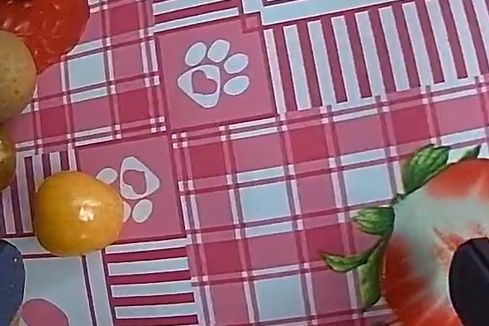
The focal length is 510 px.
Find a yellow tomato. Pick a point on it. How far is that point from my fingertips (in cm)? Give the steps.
Where the fingertips would meet: pixel (238, 239), depth ≈ 12.9 cm
Yellow tomato: pixel (76, 211), depth ≈ 11.9 cm
Ahead = object depth - fingertip depth = 11.9 - 12.9 = -1.0 cm
Right of the fingertips ≈ -4.0 cm
Down from the fingertips ≈ -0.9 cm
Straight-line distance = sqrt(ahead^2 + right^2 + down^2) = sqrt((-1.0)^2 + (-4.0)^2 + (-0.9)^2) = 4.2 cm
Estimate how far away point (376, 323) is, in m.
0.118
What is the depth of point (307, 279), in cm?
12.4
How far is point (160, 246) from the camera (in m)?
0.132
